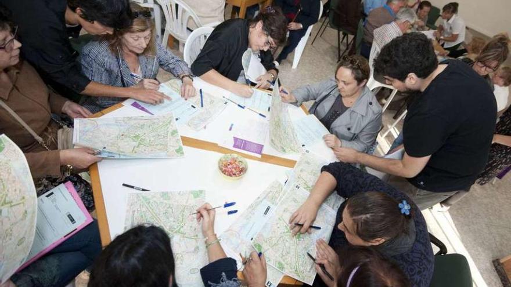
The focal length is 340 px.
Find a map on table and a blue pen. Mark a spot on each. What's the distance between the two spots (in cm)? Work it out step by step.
Map on table: at (130, 136), depth: about 126.4 cm
Blue pen: at (223, 206), depth: about 115.4 cm
Difference in the image plane: about 42.7 cm
Depth difference = 126.4 - 115.4 = 11.0 cm
Distance = sqrt(difference in the image plane^2 + depth difference^2) = sqrt(42.7^2 + 11.0^2) = 44.1 cm
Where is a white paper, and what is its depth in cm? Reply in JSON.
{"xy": [55, 218], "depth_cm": 114.2}
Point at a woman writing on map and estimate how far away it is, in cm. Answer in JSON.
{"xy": [133, 62], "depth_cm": 157.9}
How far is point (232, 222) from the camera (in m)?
1.12
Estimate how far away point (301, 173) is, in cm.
133.1
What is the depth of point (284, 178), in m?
1.30
